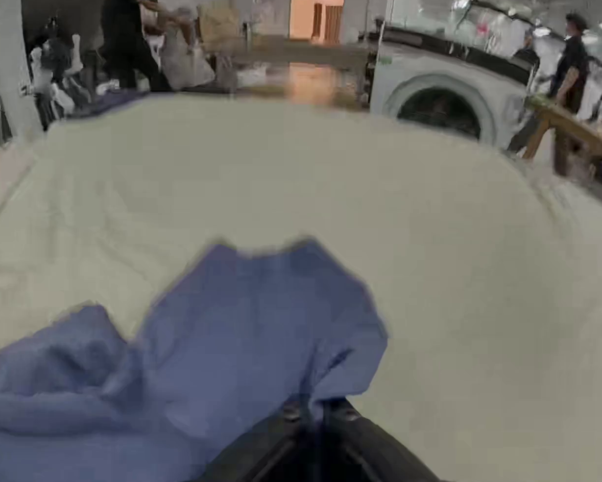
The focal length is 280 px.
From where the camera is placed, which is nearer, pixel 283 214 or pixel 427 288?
pixel 427 288

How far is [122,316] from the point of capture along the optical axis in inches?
7.76

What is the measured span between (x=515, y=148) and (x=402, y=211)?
982 mm

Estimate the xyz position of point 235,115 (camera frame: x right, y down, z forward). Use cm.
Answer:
(-15.3, -29.6, 60.8)

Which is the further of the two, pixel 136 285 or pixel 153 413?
pixel 136 285

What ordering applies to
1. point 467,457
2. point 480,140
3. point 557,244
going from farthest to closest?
point 480,140 → point 557,244 → point 467,457

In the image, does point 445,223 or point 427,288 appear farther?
point 445,223

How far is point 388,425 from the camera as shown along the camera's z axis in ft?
0.47

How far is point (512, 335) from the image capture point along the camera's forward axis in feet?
0.62

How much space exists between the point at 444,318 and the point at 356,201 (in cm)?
17.2

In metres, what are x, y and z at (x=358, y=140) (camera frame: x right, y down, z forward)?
(0.104, -0.186, 0.489)

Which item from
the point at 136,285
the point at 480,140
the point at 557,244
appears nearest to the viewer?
the point at 136,285

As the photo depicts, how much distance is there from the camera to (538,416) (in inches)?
5.17

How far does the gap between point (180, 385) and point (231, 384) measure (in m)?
0.03

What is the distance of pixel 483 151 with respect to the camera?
1.773 ft

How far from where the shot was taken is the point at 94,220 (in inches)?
11.60

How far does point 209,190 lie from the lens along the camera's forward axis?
13.28 inches

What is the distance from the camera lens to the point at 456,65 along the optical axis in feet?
2.57

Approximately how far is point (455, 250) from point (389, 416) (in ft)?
0.63

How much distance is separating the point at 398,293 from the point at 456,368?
0.08 m

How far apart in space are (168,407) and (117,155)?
1.642ft

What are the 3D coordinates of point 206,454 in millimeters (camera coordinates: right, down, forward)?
(-51, 108, 110)

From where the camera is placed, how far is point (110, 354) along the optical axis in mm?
144
